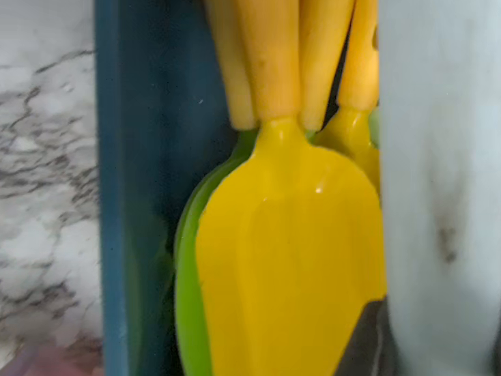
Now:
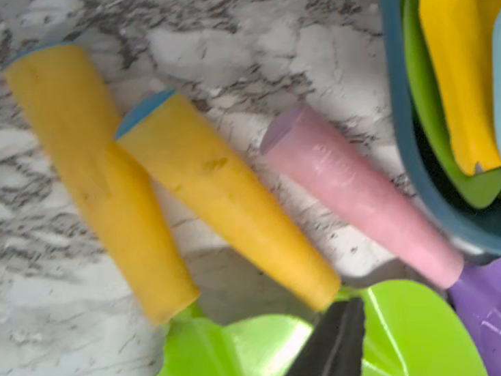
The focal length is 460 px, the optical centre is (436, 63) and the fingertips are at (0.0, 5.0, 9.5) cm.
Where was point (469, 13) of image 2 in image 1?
[277, 221]
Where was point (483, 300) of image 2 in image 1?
out of view
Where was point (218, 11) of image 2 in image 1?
out of view
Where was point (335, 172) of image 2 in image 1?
out of view
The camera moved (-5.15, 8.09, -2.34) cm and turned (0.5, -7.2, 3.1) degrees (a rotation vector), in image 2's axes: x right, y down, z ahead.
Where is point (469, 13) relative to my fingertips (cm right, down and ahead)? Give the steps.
In image 1: (277, 221)
Lens distortion: small
With the camera's turn undone = (277, 221) rotated by (-0.5, 7.2, -3.1) degrees = (347, 227)
Shift in y = 227 - 13 = 214 px
Pixels from centre = 227 - 63 = 164 px
Depth = (focal length * move down - pixels from centre * move ahead) / shift = (460 * 8.09 - 164 * (-2.34)) / 214 = (3721.4 - (-383.76)) / 214 = 4105.16 / 214 = 19.2 cm
Right of the camera = (x - centre x) * depth / focal length = (469 - 436) * 19.2 / 460 = 1.4 cm
Down from the camera = (y - centre y) * depth / focal length = (13 - 63) * 19.2 / 460 = -2.1 cm
Offset = (right, down, depth) - fingertips = (1.4, -2.1, 19.2) - (0.0, 5.0, 9.5) = (1.4, -7.1, 9.7) cm
If I closed now, would that point be between the fingertips? no
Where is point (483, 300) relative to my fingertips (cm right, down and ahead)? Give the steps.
In image 1: out of view, so can't triangulate
Depth: about 21.5 cm
Right of the camera: about 2.2 cm
Down from the camera: about 10.4 cm
Offset = (right, down, depth) - fingertips = (2.2, 10.4, 21.5) - (0.0, 5.0, 9.5) = (2.2, 5.4, 12.0) cm
If I closed now, would that point be between the fingertips? no
